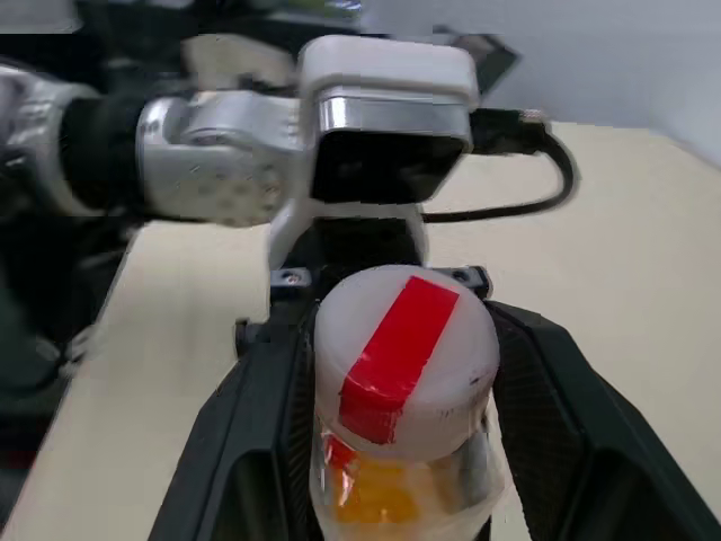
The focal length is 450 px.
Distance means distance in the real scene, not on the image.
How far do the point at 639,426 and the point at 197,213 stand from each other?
22.4 cm

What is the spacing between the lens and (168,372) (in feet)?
0.914

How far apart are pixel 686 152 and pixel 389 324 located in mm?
899

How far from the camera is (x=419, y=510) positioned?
96 millimetres

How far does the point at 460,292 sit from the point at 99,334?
28.1cm

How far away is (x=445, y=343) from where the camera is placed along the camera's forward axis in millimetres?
85

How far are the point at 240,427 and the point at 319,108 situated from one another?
0.277 feet

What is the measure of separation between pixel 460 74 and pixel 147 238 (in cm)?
33.3

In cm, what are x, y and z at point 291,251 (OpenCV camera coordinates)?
(-2.5, -0.8, 17.3)

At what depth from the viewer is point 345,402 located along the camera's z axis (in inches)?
3.23

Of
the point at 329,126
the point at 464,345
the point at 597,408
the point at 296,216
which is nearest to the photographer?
the point at 597,408

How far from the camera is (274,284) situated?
0.145 metres

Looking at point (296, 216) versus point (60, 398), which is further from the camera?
point (60, 398)

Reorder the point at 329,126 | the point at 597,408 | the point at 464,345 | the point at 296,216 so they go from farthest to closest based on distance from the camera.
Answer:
the point at 296,216 > the point at 329,126 > the point at 464,345 > the point at 597,408

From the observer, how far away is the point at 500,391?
8.8 centimetres

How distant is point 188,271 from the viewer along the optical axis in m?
0.353

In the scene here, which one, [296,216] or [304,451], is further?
[296,216]

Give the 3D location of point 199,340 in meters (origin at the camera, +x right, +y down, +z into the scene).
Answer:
(-0.106, 0.046, 0.300)

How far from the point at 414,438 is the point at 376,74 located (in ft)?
0.287

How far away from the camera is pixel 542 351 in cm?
7.3

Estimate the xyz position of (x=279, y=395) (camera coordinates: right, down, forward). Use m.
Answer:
(-0.011, 0.018, 0.066)

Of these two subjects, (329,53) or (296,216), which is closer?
(329,53)

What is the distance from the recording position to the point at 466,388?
80 millimetres
